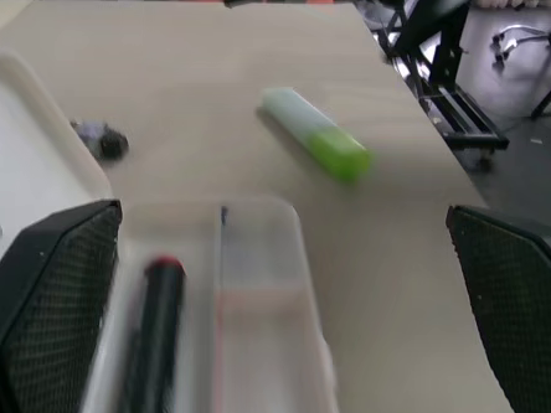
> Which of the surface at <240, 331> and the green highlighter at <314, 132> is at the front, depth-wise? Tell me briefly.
The surface at <240, 331>.
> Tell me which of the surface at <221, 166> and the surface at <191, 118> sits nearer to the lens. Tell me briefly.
That would be the surface at <221, 166>.
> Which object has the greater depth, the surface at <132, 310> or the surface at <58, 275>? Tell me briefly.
The surface at <132, 310>, it's more distant.
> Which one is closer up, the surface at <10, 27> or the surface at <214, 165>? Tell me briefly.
The surface at <214, 165> is the nearer one.
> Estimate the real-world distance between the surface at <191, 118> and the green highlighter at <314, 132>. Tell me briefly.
The distance is about 8.9 cm.
